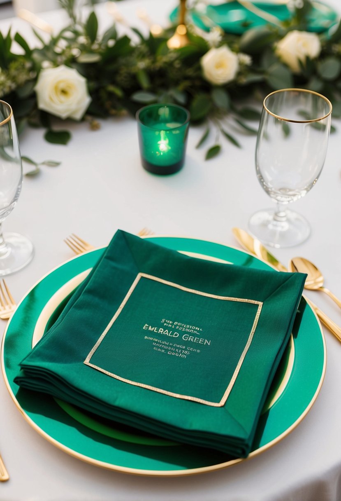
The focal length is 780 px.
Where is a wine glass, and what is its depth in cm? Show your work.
Location: (289, 160)
Opposite edges: (275, 246), (301, 88)
Size in the image = sqrt((301 - 275)^2 + (246 - 88)^2) = 160 px
Physical size ≈ 17.4 cm
Depth = focal length * physical size / size in the image = 780 * 17.4 / 160 = 84.8 cm
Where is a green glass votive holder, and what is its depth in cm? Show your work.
Location: (162, 137)
Opposite edges: (162, 174), (163, 104)
Size in the image = sqrt((163 - 162)^2 + (174 - 104)^2) = 70 px
Physical size ≈ 8.5 cm
Depth = focal length * physical size / size in the image = 780 * 8.5 / 70 = 94.7 cm
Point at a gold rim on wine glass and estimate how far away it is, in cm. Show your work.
Location: (298, 121)
Opposite edges: (263, 104), (332, 108)
Size in the image = sqrt((332 - 263)^2 + (108 - 104)^2) = 69 px
Physical size ≈ 7.1 cm
Depth = focal length * physical size / size in the image = 780 * 7.1 / 69 = 80.3 cm
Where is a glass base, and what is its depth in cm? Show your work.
Location: (279, 228)
Opposite edges: (248, 224), (309, 232)
Size in the image = sqrt((309 - 248)^2 + (232 - 224)^2) = 62 px
Physical size ≈ 6.8 cm
Depth = focal length * physical size / size in the image = 780 * 6.8 / 62 = 85.5 cm
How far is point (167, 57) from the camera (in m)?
1.051
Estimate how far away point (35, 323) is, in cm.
71.2
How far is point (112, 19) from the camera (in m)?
1.234
